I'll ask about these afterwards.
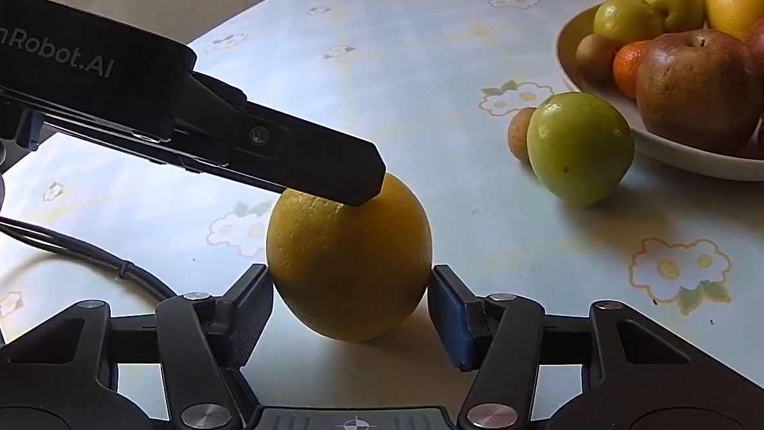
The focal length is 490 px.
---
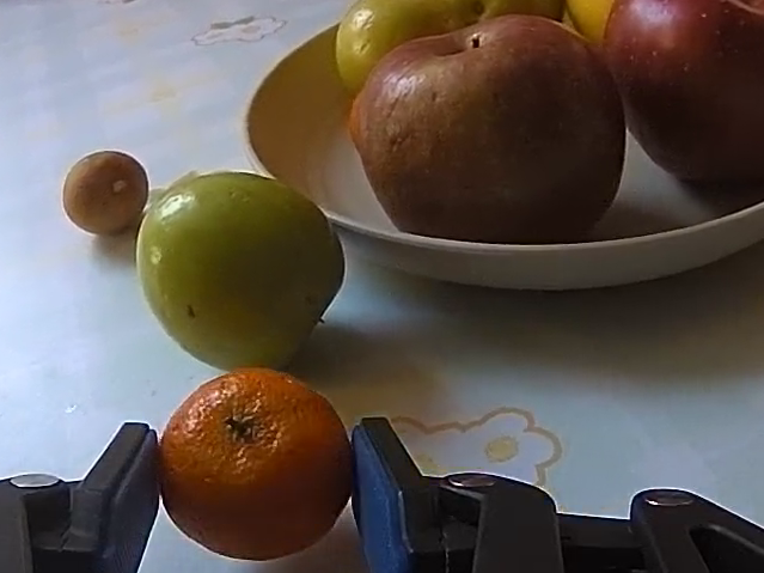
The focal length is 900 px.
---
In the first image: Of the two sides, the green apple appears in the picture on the right.
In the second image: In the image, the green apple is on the left.
